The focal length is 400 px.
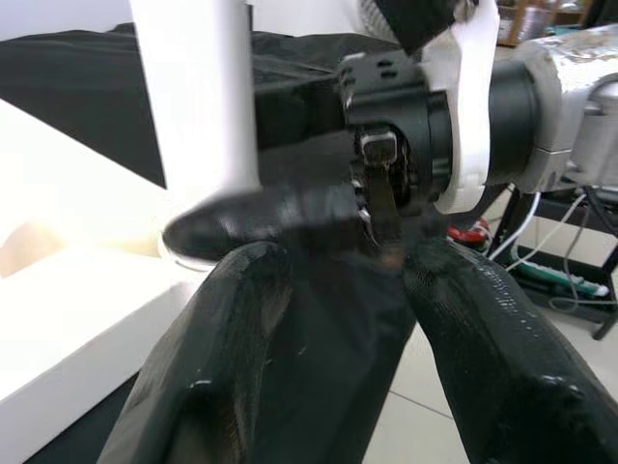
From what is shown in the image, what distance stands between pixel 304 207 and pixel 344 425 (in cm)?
9.2

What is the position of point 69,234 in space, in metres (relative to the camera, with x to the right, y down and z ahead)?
(-0.117, 0.004, 0.185)

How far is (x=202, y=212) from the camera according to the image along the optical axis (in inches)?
5.42

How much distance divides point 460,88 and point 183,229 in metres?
0.10

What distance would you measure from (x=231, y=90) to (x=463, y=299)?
3.93 inches

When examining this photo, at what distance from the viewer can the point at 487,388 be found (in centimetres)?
6.2

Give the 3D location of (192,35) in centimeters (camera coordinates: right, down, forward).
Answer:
(-3.8, -5.9, 12.2)

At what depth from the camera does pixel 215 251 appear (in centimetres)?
13.6

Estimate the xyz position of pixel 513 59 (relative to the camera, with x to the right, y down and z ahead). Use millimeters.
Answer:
(71, -60, 143)

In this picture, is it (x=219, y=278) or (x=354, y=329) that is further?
(x=354, y=329)

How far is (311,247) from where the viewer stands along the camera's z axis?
0.445 feet

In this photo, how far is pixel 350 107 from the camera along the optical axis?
128mm

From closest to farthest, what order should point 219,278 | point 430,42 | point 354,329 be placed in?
point 219,278
point 430,42
point 354,329

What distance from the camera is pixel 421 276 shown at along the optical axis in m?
0.09

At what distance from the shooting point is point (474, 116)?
0.409 feet

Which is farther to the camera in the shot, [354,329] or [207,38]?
[354,329]

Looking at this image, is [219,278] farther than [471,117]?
No

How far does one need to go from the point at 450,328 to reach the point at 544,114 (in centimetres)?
9.7

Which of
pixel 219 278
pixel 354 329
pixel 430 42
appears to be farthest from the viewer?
pixel 354 329

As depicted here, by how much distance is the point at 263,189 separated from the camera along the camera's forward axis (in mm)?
137

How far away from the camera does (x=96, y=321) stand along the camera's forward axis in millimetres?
142

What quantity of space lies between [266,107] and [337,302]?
0.342 feet

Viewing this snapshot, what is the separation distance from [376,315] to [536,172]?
9.8 centimetres
